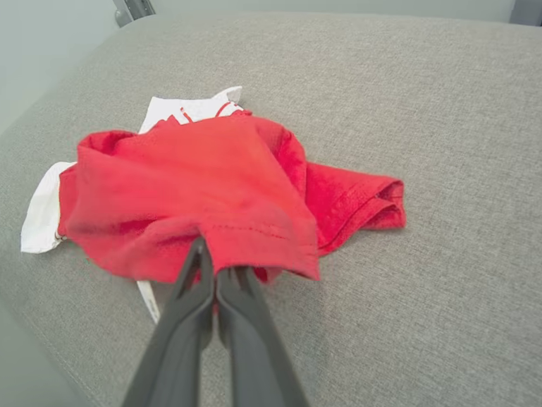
Measured from the camera, the surface at (445, 53) is 36.7 cm away.
In the real scene, the surface at (474, 284) and the surface at (115, 122) are separated by 37.8 cm, point to point.
The camera is separated from the surface at (458, 369) by 20.3 cm.
As for the surface at (484, 223) and the surface at (377, 42), the farther away is the surface at (377, 42).
The camera's distance to the surface at (474, 284) comes out to 22.7 cm.
